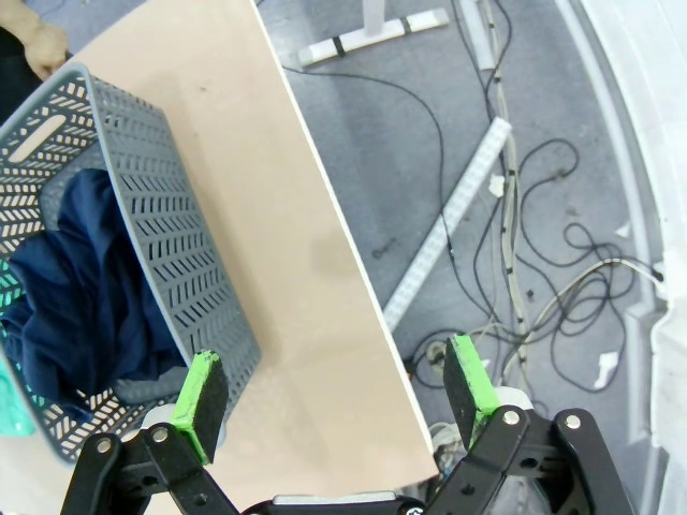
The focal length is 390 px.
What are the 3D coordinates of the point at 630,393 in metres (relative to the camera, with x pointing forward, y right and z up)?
(1.239, 1.176, -0.510)

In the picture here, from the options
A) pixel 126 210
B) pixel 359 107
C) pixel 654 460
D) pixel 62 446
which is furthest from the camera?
pixel 654 460

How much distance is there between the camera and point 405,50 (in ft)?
3.668

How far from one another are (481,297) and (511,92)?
0.688 meters

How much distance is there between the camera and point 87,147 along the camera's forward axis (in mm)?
338

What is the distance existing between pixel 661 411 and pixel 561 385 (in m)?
0.497

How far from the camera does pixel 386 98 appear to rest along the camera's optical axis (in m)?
1.152

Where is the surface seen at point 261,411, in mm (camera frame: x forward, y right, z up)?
(374, -83, -145)

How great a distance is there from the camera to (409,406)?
1.177 feet

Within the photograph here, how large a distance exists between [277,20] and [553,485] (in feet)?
4.614

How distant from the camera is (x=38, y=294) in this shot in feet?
0.727

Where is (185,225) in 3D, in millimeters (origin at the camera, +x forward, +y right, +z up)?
(298, -127, 34)

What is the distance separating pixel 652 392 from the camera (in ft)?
3.773

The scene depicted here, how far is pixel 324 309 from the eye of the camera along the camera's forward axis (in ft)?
1.145

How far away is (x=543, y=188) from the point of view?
115.4 centimetres

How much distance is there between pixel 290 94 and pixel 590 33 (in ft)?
4.303

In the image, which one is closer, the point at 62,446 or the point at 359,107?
the point at 62,446

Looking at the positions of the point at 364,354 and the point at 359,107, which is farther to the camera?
the point at 359,107

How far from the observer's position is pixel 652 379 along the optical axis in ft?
3.784

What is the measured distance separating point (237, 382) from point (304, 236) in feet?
0.445

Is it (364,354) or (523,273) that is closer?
(364,354)

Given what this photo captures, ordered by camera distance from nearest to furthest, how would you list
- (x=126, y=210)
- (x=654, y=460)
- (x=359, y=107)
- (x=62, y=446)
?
(x=126, y=210) → (x=62, y=446) → (x=359, y=107) → (x=654, y=460)

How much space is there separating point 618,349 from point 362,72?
136.4cm
